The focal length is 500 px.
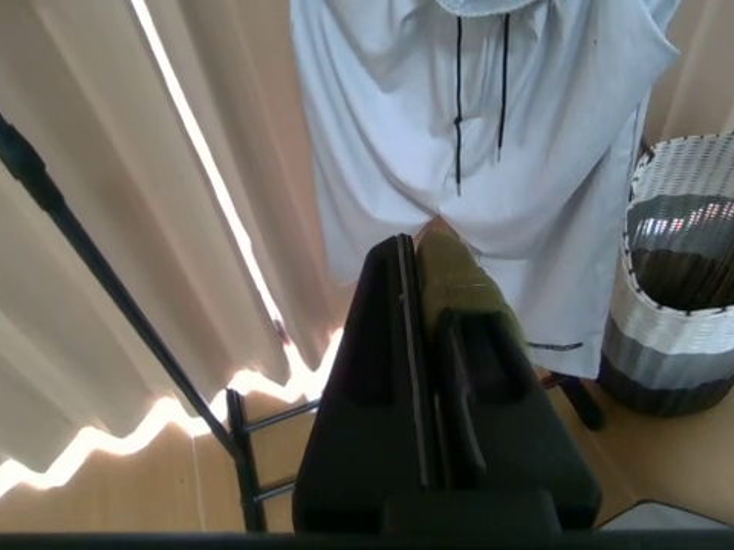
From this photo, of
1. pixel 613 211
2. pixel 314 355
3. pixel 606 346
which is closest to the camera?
pixel 613 211

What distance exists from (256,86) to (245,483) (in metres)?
0.787

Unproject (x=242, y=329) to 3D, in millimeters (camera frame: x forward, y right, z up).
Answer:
(1131, -283, -123)

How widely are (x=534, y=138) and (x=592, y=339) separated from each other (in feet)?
1.181

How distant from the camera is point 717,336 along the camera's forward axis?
0.731 m

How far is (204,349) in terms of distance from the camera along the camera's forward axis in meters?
1.118

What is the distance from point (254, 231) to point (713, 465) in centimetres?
98.8

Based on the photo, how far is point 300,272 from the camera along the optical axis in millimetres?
1068

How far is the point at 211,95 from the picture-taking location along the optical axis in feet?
2.480

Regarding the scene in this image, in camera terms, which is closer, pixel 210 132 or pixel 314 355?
pixel 210 132

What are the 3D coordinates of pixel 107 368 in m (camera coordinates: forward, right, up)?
(1.035, -0.537, -0.195)

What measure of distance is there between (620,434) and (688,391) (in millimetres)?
167

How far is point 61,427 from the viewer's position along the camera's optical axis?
113.1 cm

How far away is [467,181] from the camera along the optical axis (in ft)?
2.405

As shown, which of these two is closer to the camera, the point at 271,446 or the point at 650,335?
the point at 650,335

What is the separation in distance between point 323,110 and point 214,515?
861 millimetres

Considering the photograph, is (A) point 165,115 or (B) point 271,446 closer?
(A) point 165,115

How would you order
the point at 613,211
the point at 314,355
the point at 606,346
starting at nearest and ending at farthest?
the point at 613,211
the point at 606,346
the point at 314,355

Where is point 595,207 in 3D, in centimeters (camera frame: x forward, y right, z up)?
(66.2, 30.5, 9.1)

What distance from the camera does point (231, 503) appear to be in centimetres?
106.6

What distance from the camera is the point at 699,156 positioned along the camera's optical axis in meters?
1.005

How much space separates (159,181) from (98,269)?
25.3cm

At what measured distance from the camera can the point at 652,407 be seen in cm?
97.3
